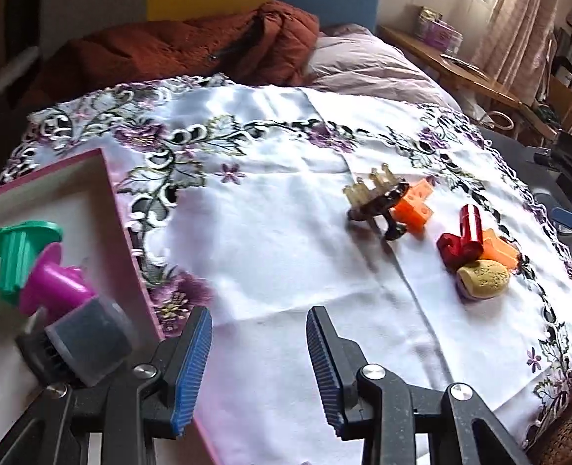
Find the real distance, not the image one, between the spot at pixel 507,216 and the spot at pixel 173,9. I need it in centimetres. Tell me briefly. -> From the spot at pixel 507,216 to the spot at pixel 173,9 it is 94.6 centimetres.
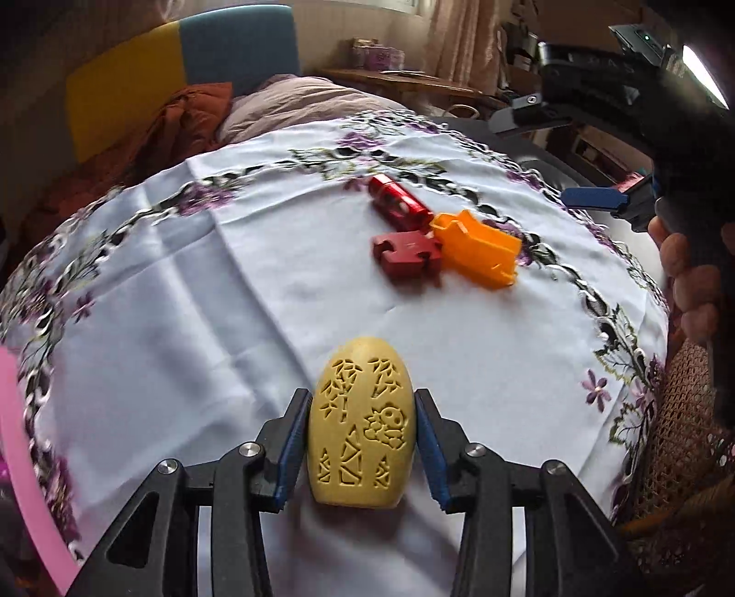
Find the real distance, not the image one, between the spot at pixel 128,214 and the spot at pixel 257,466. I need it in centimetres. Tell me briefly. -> From the spot at pixel 128,214 to the spot at pixel 257,466 it is 30.4 centimetres.
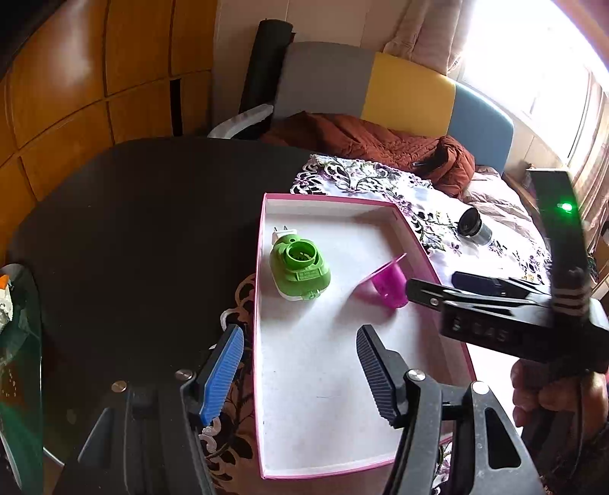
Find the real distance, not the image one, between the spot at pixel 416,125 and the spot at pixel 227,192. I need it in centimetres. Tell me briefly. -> From the spot at pixel 416,125 to the spot at pixel 227,192 it is 86.6 centimetres.
